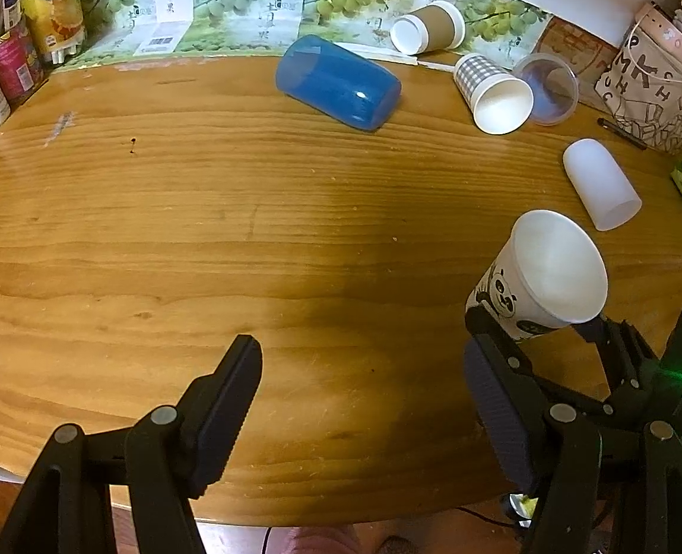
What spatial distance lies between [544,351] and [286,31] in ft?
1.513

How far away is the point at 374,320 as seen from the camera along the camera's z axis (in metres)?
0.239

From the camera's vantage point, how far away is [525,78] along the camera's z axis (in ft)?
1.196

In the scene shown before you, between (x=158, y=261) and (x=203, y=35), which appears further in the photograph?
(x=203, y=35)

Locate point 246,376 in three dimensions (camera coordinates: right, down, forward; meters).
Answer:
(-0.028, 0.029, 0.102)

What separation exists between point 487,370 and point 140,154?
0.312 m

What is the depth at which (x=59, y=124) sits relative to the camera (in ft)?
0.916

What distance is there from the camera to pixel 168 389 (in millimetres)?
200

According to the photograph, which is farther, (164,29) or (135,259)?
(164,29)

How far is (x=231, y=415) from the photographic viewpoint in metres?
0.090

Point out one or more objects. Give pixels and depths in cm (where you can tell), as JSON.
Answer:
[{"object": "panda paper cup", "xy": [542, 275], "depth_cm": 18.0}, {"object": "wooden table", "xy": [180, 237], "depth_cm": 24.6}, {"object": "lettered bag", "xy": [655, 94]}, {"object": "checked paper cup", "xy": [492, 91], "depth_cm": 31.1}, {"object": "clear plastic cup", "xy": [548, 88]}, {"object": "brown paper cup", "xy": [430, 25], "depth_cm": 35.3}]

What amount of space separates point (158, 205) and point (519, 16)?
1.757 ft

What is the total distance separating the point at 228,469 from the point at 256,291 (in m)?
0.116

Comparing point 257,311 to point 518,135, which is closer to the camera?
point 257,311

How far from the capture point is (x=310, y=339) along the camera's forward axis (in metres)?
0.228

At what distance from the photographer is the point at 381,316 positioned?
241 millimetres

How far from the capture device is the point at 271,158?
0.289 metres

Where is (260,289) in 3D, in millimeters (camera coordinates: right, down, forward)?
(-54, 9, 238)
